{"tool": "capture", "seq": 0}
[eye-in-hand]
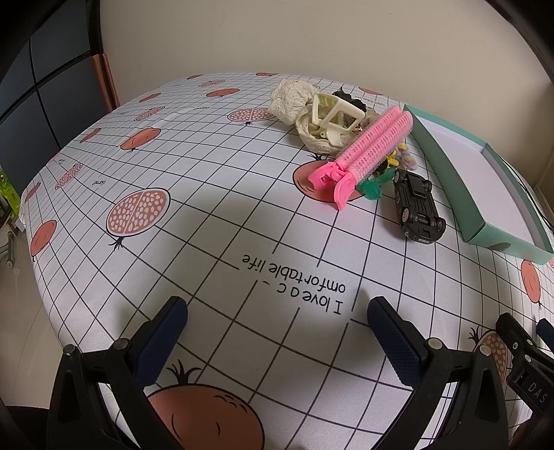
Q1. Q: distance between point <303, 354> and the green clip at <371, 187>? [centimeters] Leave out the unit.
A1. 13.0

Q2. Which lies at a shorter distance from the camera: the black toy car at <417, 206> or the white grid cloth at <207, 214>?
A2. black toy car

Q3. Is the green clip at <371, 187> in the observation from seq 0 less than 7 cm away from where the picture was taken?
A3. No

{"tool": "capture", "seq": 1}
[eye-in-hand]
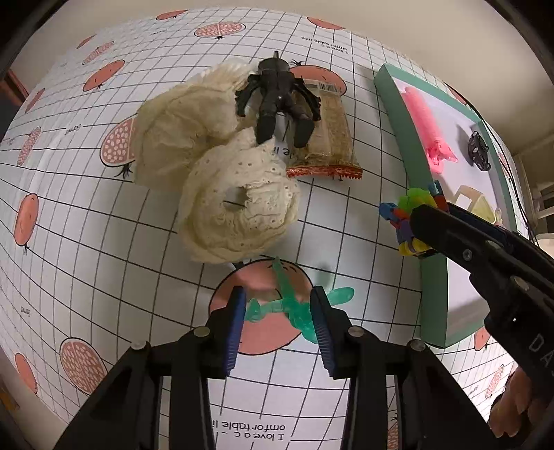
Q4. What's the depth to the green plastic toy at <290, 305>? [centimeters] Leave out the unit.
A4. 12.6

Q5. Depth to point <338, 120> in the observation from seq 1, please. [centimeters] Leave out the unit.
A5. 13.6

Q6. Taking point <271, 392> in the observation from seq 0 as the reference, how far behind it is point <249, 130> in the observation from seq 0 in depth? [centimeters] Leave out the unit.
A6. 15.2

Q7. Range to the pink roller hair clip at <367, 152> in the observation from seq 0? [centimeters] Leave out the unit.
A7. 13.4

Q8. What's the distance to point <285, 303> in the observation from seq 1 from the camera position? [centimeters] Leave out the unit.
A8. 12.7

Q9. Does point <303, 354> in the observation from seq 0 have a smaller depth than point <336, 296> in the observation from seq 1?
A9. Yes

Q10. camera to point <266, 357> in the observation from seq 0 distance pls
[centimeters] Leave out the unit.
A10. 9.4

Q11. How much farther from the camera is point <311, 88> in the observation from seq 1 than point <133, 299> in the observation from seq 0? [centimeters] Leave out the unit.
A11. 2.8

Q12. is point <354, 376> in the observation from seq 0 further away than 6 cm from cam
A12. Yes

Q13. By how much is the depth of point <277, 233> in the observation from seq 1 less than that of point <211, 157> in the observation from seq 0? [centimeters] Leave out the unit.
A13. 7.2

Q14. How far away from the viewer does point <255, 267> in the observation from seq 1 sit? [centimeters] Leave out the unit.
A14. 13.6

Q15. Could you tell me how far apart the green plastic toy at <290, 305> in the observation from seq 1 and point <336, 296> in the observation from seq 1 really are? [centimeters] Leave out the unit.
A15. 2.9

